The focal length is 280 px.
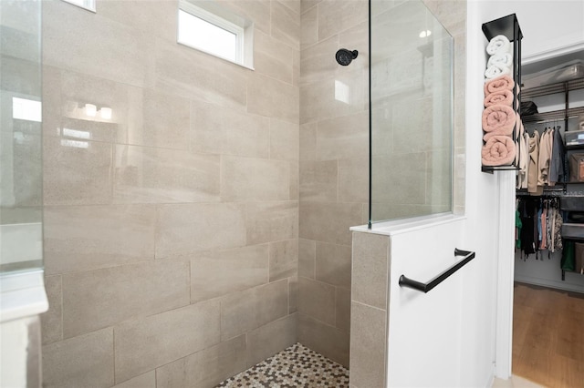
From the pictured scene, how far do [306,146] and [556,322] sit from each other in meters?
2.84

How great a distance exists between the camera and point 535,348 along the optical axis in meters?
2.14

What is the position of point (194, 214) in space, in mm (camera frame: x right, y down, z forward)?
(-542, 114, 1574)

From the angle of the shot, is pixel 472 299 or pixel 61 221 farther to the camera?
pixel 472 299

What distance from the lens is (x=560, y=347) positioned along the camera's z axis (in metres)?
2.15

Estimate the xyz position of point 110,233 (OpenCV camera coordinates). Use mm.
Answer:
(-825, 181, 1286)

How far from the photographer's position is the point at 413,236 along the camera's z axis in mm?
920

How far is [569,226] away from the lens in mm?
3338

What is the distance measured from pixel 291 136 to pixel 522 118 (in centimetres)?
348

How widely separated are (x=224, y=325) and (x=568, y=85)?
4462 mm

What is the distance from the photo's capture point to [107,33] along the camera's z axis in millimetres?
1270

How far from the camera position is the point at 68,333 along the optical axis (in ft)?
3.91

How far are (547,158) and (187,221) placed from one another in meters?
4.07

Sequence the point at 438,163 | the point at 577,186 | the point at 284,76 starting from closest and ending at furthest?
1. the point at 438,163
2. the point at 284,76
3. the point at 577,186

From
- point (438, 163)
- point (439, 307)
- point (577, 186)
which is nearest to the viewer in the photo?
point (439, 307)

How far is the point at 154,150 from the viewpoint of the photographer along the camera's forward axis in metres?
1.42

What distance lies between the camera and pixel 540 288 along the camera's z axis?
363 cm

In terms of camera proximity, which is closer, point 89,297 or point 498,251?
point 89,297

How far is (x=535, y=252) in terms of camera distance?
12.0 ft

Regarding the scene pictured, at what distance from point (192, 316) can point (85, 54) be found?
1378 mm

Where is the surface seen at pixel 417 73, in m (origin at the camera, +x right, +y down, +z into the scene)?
(0.52, -0.50, 1.16)

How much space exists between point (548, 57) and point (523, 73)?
1388 mm

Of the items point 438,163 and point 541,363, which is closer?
point 438,163
